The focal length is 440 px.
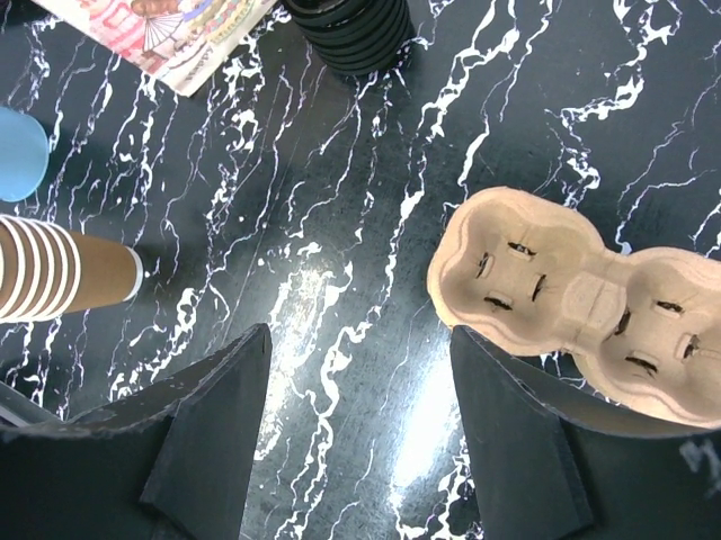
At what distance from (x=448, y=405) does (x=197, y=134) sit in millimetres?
367

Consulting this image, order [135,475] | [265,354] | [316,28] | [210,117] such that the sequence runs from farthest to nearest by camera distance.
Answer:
[210,117], [316,28], [265,354], [135,475]

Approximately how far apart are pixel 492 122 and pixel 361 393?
0.267m

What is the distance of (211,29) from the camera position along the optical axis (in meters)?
0.407

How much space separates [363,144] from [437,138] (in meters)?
0.069

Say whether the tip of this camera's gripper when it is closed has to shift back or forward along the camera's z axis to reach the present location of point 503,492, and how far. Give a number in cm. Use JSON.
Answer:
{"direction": "back", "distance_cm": 5.4}

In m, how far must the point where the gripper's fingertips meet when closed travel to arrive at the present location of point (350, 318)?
0.260

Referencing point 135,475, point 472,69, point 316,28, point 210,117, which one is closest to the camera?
point 135,475

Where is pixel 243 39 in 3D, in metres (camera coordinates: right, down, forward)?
(-0.124, -0.240, 0.447)

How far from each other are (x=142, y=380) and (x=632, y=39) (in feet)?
1.829

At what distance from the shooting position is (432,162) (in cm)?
39.2

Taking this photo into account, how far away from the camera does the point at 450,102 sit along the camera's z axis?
389 mm

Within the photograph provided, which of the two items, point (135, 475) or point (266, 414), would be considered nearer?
point (135, 475)

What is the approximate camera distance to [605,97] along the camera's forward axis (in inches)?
13.98

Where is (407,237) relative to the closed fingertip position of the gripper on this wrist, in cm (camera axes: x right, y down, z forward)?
(4.0, -5.2, 24.6)

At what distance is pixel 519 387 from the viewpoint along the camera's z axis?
9.0 centimetres

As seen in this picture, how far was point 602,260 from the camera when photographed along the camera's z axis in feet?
0.944

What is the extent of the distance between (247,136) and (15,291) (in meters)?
0.239

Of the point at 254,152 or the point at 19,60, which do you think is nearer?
the point at 254,152

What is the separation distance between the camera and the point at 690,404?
0.277m

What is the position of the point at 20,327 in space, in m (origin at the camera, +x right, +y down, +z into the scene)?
(-0.408, 0.063, 0.518)

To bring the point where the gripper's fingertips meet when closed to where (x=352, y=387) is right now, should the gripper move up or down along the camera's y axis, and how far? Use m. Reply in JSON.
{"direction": "down", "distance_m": 0.084}

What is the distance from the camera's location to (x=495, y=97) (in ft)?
1.242

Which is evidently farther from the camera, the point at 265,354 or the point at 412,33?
the point at 412,33

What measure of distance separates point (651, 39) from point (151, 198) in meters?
0.486

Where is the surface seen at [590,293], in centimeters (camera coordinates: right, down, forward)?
(14.6, 1.2, 28.4)

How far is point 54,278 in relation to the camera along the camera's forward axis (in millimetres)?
359
